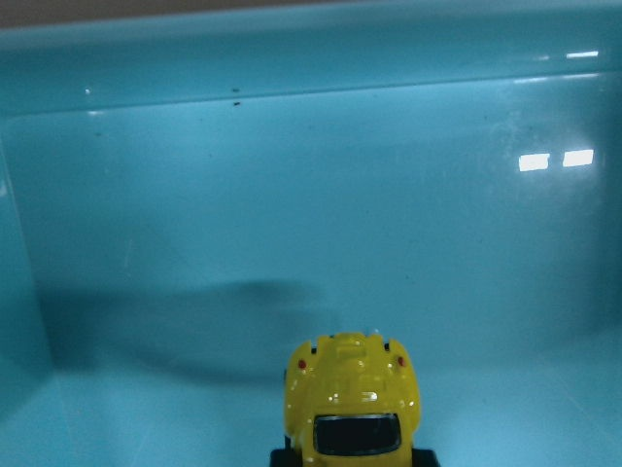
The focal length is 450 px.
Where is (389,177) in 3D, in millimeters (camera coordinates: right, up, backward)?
(33, 23, -192)

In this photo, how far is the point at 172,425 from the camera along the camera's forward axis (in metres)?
0.22

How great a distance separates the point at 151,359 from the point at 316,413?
113 millimetres

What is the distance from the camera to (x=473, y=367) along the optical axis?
214mm

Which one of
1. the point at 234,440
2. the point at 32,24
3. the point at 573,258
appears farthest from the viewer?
the point at 234,440

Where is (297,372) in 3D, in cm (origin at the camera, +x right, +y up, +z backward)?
(-0.5, -4.6, -14.6)

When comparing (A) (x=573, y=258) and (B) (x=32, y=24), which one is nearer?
(B) (x=32, y=24)

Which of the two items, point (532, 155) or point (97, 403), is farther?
point (97, 403)

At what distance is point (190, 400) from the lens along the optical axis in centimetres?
21.7

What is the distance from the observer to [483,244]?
200 millimetres

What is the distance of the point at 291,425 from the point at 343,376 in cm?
2.3

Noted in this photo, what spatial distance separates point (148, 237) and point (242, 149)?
5.7 cm

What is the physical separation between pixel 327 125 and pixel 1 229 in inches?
5.66

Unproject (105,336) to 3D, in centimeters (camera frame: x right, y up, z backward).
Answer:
(-9.6, -4.8, -20.8)

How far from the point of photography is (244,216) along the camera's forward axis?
0.20 meters

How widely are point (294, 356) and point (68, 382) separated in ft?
0.43

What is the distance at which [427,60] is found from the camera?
178 mm

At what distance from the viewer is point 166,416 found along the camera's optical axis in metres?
0.22

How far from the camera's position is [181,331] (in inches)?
8.20

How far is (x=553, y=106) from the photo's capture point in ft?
0.61

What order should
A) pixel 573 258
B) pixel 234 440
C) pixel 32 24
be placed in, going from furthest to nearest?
pixel 234 440 > pixel 573 258 > pixel 32 24

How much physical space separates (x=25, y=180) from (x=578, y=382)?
0.27m
